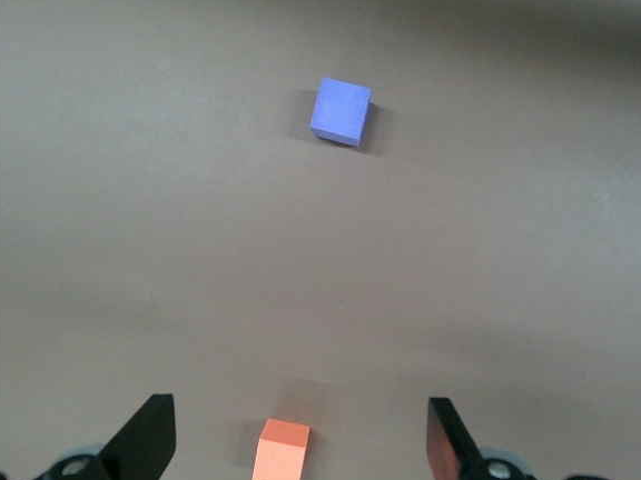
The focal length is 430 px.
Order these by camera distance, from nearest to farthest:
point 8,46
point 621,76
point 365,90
point 365,90 → point 621,76 → point 8,46

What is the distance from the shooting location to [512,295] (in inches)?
22.16

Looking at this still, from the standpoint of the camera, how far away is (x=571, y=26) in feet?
1.754

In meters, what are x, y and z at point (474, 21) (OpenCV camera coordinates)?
(0.196, -0.278, 0.543)

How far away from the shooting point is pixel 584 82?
538 millimetres

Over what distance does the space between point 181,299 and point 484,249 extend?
0.415m

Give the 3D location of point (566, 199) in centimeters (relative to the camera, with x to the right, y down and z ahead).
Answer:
(32.1, -5.3, 54.9)

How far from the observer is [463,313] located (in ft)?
1.869

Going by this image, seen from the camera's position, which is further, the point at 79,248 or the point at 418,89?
the point at 79,248

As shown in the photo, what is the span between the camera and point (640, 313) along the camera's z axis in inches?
21.72

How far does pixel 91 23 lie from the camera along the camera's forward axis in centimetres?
58.1

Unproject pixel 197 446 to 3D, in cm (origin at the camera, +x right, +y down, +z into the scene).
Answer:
(-17.6, 29.6, 61.2)

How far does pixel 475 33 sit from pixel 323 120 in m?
0.233

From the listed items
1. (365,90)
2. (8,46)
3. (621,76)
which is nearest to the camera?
(365,90)

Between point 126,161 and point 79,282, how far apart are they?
0.599ft

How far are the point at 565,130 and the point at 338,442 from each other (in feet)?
1.699

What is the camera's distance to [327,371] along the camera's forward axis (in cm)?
59.0

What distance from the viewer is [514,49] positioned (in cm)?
54.1

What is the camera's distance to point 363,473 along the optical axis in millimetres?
596

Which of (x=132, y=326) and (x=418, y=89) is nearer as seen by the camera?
(x=418, y=89)

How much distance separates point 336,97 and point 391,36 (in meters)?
0.131

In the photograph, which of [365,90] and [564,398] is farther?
[564,398]

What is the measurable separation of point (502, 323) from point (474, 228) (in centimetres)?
13.5
